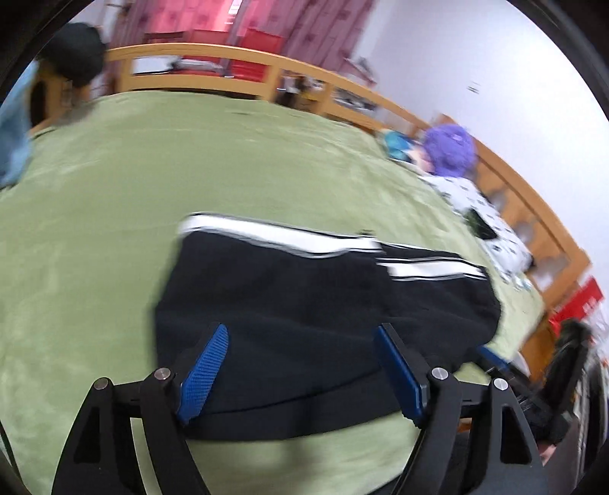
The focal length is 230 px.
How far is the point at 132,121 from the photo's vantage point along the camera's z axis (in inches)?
18.62

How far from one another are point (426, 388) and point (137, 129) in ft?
2.49

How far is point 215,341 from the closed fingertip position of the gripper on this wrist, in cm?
5.1

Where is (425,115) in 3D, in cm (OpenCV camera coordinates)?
(93.4, -112.1, 130.5)

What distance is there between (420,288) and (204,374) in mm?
398

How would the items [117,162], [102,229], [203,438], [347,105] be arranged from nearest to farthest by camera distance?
[203,438]
[102,229]
[117,162]
[347,105]

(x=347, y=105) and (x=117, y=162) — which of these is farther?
(x=347, y=105)

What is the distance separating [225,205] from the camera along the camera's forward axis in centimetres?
37.2

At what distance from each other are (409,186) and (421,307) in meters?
0.63

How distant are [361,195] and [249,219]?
1.103 ft

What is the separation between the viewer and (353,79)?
60.92 inches

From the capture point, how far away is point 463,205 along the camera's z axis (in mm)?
875

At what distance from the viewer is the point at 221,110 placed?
2.169ft

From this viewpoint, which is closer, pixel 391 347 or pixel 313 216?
pixel 391 347

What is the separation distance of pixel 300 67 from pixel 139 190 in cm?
89.3

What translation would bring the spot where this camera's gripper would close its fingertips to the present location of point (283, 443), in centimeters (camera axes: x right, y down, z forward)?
(-1.6, 13.7, 4.8)

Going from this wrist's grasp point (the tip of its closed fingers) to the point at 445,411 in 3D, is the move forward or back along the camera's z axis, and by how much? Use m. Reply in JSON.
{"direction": "back", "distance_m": 0.079}

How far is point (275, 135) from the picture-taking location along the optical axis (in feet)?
2.12

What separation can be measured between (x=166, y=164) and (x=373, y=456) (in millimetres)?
592

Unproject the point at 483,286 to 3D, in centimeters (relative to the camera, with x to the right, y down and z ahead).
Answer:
(42.1, 4.8, 41.8)

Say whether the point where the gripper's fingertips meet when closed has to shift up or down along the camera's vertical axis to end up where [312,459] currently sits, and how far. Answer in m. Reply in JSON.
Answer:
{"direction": "down", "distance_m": 0.160}

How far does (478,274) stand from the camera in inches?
17.12

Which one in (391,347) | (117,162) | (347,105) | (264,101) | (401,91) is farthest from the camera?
(347,105)

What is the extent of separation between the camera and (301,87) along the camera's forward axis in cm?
149.2

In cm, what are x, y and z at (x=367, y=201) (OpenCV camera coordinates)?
(17.1, -16.1, 56.7)

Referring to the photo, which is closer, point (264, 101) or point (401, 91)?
point (264, 101)

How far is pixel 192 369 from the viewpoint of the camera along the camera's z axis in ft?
0.24
